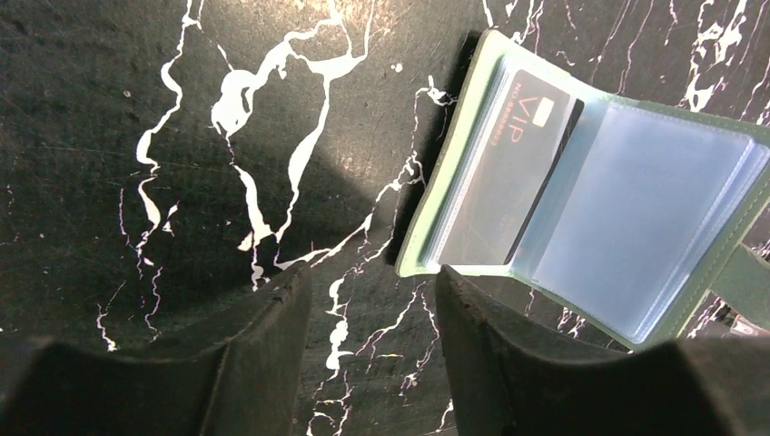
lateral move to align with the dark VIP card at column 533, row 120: Right 69 millimeters
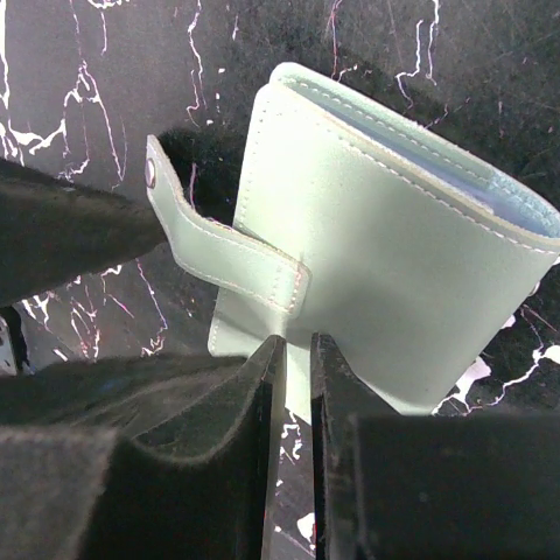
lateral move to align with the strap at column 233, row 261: Left 17 millimeters
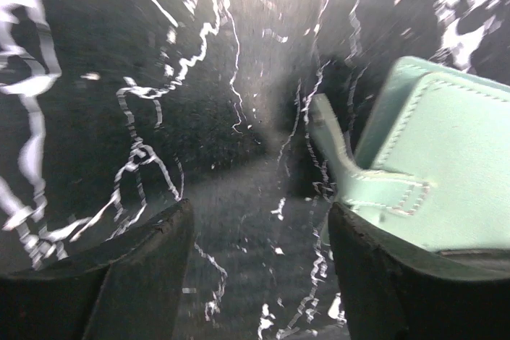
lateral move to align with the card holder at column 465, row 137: Right 81 millimeters
